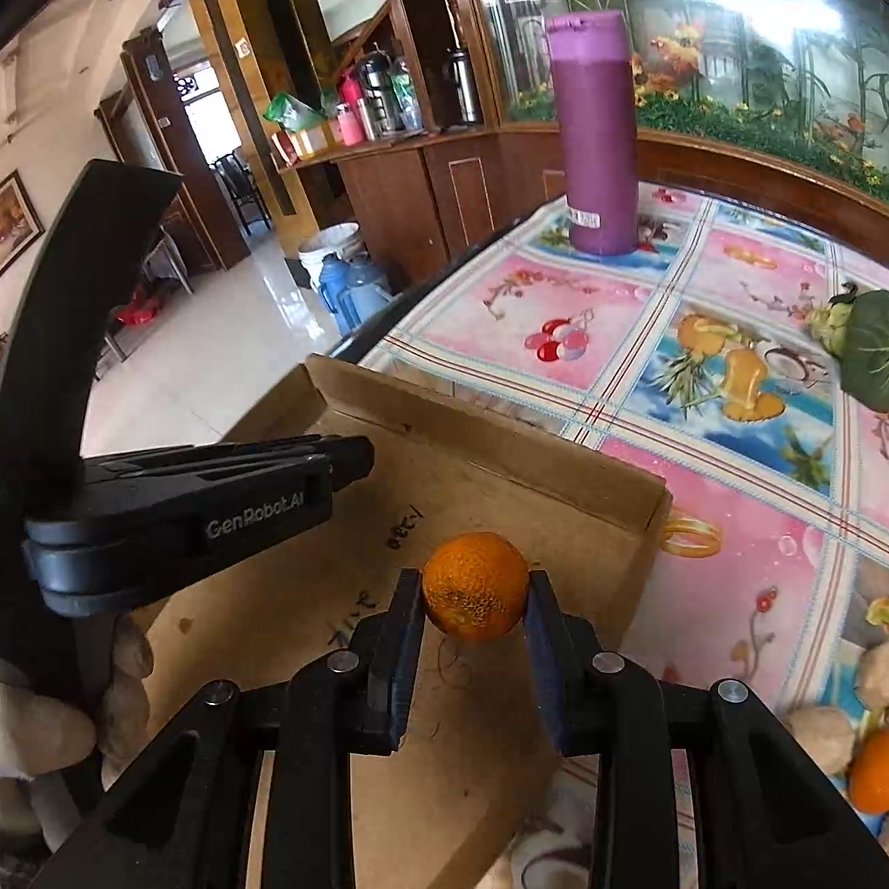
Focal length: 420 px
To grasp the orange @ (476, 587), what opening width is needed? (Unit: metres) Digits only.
0.028
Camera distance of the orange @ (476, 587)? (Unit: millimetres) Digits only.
103
